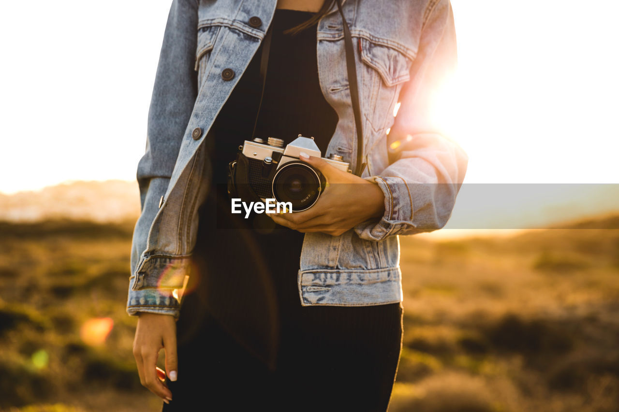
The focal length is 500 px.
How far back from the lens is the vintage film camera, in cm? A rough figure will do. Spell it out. fifty-eight centimetres
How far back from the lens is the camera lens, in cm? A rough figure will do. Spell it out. fifty-eight centimetres
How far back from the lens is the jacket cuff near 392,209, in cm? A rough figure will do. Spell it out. fifty-nine centimetres
